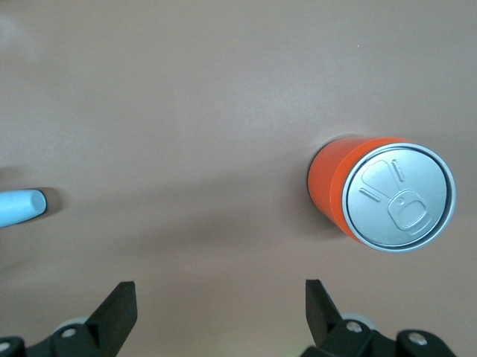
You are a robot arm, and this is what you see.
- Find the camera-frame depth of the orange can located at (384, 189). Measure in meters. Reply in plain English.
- The estimated depth of the orange can located at (384, 189) from the camera is 0.42 metres.
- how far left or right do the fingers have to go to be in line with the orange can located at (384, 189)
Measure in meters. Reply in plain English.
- Centering the tool tip on the orange can located at (384, 189) calls for a sideways translation of 0.23 metres to the right.
